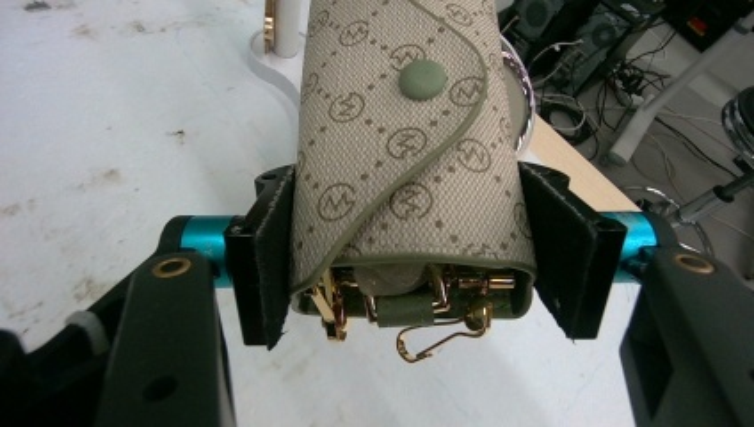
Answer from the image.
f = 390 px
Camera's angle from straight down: 35 degrees
